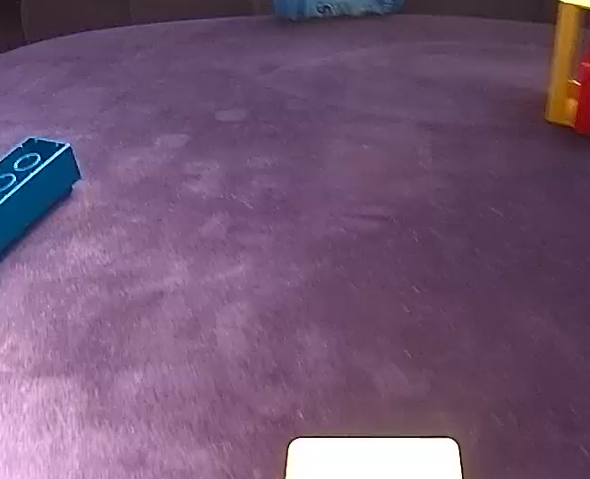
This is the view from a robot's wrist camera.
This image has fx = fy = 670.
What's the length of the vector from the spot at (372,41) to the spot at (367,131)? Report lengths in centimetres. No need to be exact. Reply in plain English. distance from the spot at (372,41) to the spot at (367,131) is roughly 10 cm
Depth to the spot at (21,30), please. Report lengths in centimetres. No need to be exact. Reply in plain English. Measured from the camera, the spot at (21,30) is 50 cm away.
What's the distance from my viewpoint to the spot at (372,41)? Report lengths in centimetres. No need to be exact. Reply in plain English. The range from the camera to the spot at (372,41) is 38 cm.
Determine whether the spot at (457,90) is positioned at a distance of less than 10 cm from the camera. no
